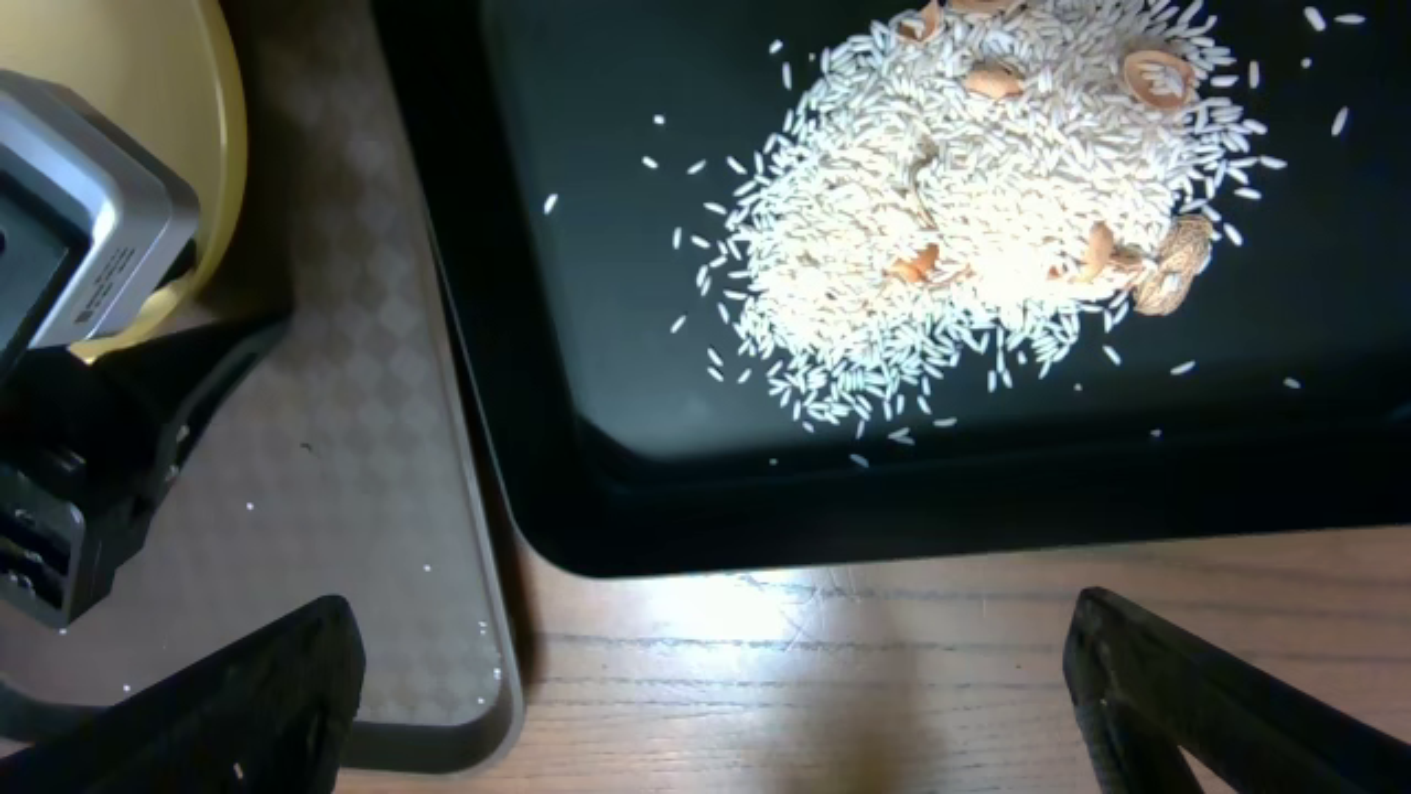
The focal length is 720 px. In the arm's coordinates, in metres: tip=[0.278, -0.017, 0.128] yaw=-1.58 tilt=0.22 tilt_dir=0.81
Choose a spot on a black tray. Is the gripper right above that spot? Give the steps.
Black tray: at (649, 492)
Spot straight below the gripper: (771, 383)
Offset right in the image ≈ -0.041 m
Offset up in the image ≈ -0.041 m
Image right, in the arm's axes = (cos(yaw), sin(yaw)) = (cos(-1.58), sin(-1.58)) = (-0.009, -1.000)
Image up, in the arm's axes = (-sin(yaw), cos(yaw)) = (1.000, -0.009)
Move = offset right × image right + offset up × image up = -0.041 × (-0.009, -1.000) + (-0.041) × (1.000, -0.009) = (-0.041, 0.041) m
New position = tip + move = (0.278, -0.017) + (-0.041, 0.041) = (0.237, 0.024) m
Distance to move = √((-0.041)² + 0.041²) = 0.058 m
Lined up (within 0.02 m)? 0.058 ≥ 0.02, so no
